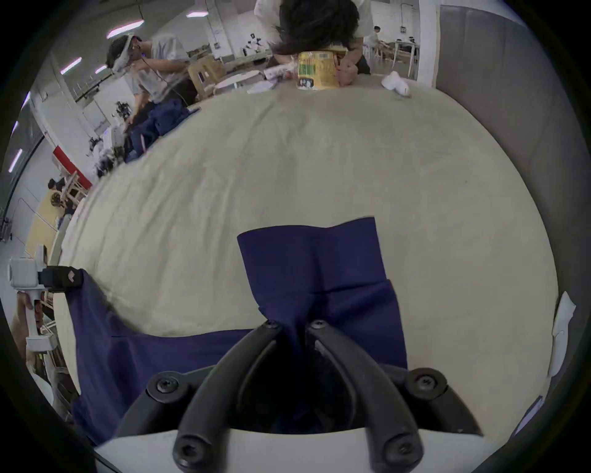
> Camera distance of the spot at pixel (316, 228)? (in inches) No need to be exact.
I'd estimate 5 in.
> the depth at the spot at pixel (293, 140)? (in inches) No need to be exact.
Approximately 9 in.
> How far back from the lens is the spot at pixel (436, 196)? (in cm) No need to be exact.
The depth is 15 cm.
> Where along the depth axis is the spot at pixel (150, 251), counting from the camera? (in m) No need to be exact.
0.17 m or so.
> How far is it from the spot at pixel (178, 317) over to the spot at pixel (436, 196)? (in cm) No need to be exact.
~29 cm
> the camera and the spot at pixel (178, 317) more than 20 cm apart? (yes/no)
No
